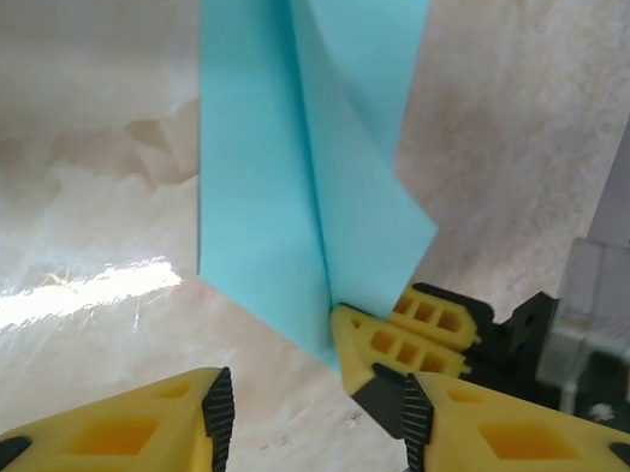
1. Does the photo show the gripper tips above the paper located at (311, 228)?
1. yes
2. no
2
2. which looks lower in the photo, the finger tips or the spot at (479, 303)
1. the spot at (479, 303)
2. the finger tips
2
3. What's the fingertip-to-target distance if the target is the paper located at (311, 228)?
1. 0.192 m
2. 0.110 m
2
